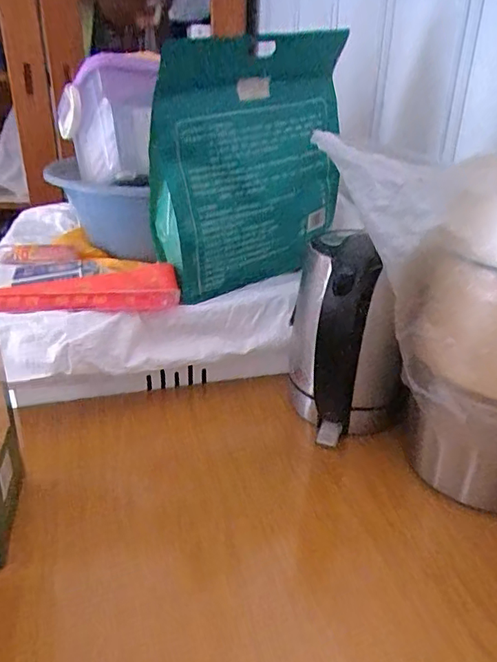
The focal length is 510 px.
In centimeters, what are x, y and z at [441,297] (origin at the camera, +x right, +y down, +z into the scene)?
(15.7, -2.7, 41.5)

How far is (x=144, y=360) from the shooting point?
23.51 inches

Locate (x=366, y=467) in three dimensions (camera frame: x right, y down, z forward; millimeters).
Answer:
(133, 154, 578)

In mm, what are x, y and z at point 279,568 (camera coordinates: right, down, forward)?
(38, 290, 627)

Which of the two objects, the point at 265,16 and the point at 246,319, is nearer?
the point at 246,319

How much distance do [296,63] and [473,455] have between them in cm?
48.4

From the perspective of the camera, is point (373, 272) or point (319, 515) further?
point (319, 515)

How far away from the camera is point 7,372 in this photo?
22.06 inches

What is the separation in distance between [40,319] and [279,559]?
1.334 feet

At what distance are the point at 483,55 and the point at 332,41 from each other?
0.564 ft

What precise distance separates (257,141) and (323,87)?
0.112 m

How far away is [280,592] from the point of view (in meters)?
0.619

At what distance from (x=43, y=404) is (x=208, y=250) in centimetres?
27.9

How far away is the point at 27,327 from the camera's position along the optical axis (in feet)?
1.910

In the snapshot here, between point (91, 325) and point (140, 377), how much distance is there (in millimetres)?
98

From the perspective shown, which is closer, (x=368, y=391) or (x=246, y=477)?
(x=368, y=391)

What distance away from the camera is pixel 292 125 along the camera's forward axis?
645 mm

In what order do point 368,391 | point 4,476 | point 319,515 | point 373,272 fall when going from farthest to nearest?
point 319,515
point 368,391
point 373,272
point 4,476

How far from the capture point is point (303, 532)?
2.037ft

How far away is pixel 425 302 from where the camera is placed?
428mm

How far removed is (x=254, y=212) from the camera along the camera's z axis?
0.643 m

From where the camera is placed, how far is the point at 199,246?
603 millimetres

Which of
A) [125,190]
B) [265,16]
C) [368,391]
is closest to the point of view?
[368,391]
